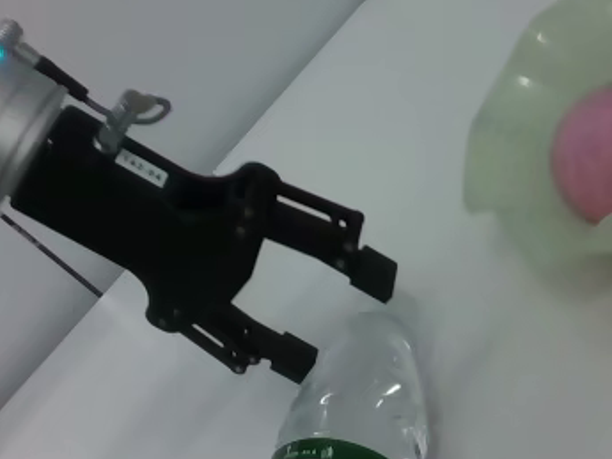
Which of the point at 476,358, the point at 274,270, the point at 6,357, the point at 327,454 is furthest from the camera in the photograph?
the point at 6,357

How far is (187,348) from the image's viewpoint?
68.5 cm

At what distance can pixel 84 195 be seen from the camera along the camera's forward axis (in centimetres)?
42.1

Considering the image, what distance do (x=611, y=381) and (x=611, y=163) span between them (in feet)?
0.27

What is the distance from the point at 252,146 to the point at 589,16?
397mm

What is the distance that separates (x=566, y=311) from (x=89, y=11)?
517 mm

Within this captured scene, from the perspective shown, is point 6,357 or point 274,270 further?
point 6,357

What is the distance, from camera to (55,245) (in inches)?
34.34

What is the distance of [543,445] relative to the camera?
404 mm

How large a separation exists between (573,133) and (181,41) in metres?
0.50

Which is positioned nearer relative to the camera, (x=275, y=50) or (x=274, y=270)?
(x=274, y=270)

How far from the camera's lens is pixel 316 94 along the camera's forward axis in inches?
32.89

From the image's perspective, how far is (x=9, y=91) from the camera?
1.288 ft

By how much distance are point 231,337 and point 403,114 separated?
272 millimetres

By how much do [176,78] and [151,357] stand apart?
0.26 m

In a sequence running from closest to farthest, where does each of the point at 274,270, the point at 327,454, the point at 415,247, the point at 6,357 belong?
1. the point at 327,454
2. the point at 415,247
3. the point at 274,270
4. the point at 6,357

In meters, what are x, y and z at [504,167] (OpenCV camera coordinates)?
(0.087, -0.027, 0.467)

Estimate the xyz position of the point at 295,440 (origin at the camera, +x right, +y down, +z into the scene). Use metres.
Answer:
(-0.004, 0.081, 0.414)

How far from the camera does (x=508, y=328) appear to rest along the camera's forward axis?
0.47 metres

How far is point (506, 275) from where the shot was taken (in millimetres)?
494

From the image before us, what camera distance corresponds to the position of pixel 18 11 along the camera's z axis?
2.677 feet

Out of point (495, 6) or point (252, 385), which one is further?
point (495, 6)

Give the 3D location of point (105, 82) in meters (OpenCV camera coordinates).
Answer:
(-0.157, -0.116, 0.853)
